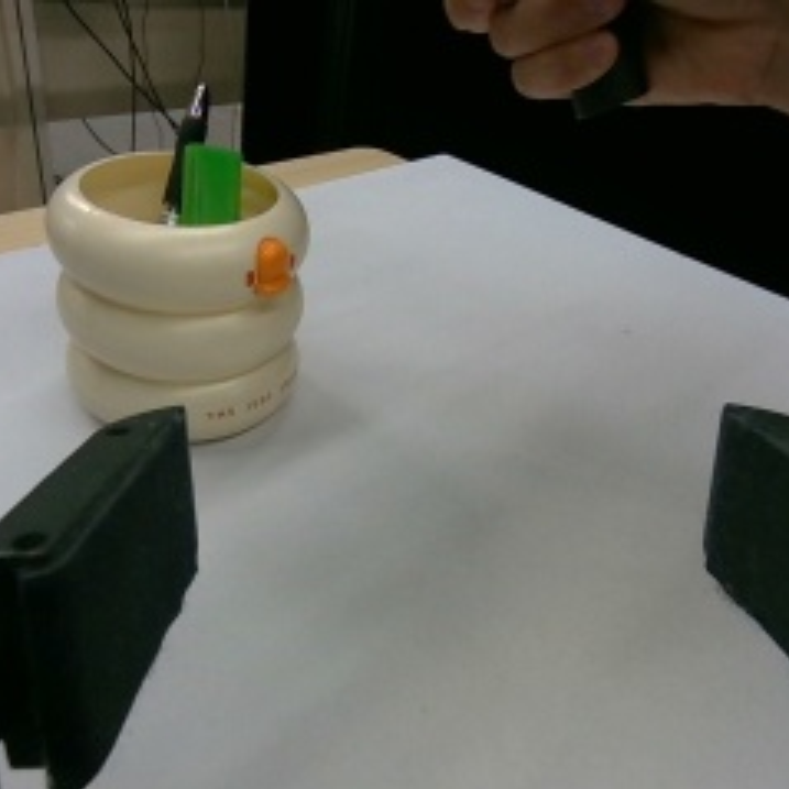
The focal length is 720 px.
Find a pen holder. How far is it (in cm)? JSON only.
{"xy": [179, 295], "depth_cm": 26.3}
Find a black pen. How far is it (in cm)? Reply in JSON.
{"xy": [193, 123], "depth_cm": 30.8}
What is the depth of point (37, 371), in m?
0.338
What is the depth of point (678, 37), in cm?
22.2
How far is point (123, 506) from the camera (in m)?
0.075
